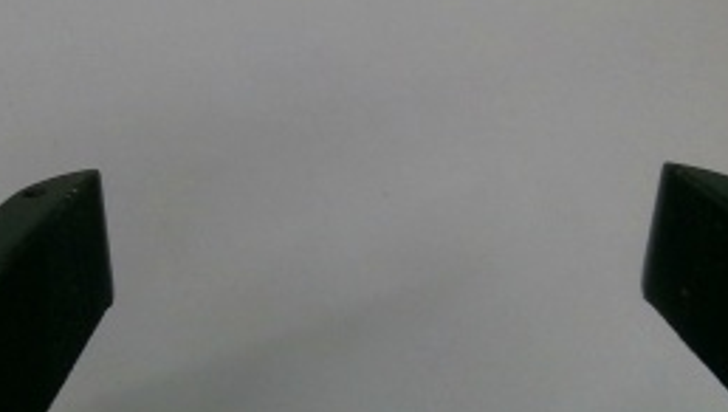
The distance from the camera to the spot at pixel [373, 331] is 5.9 inches.
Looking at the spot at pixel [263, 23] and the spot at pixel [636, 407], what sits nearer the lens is the spot at pixel [636, 407].
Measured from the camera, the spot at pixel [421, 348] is 5.9 inches away.
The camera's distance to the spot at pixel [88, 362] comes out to 5.2 inches.
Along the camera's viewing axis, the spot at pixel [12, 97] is 6.7 inches out.
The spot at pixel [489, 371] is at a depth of 5.9 inches.
